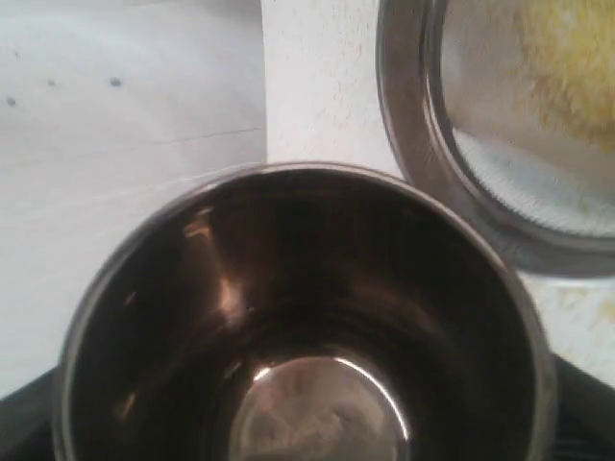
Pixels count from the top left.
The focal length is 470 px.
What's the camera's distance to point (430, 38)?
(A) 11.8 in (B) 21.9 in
A
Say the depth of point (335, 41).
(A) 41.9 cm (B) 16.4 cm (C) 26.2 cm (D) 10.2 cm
A
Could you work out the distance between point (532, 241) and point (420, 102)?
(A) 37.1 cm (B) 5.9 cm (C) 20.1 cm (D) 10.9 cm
D
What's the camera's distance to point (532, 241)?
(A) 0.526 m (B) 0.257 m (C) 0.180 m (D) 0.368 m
B
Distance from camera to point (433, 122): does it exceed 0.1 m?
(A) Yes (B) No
A
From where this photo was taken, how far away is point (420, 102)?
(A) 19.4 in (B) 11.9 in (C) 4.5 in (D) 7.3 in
B
